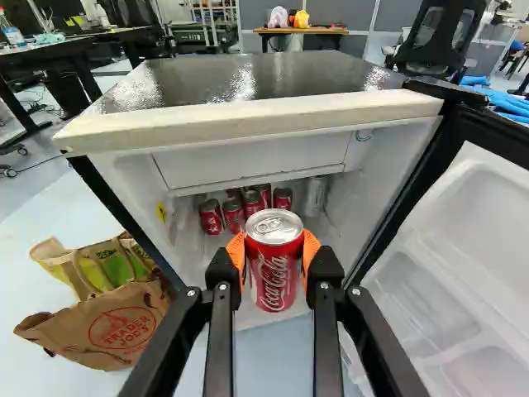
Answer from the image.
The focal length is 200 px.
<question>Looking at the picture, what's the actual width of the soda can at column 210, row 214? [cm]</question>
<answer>approximately 5.3 cm</answer>
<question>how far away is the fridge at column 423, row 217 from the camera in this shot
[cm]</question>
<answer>approximately 25.4 cm</answer>
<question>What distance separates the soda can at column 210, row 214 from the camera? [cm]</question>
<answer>approximately 52.0 cm</answer>
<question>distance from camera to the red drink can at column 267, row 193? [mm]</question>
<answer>approximately 556 mm</answer>
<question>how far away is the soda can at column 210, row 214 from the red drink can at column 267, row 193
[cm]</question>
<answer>approximately 16.4 cm</answer>
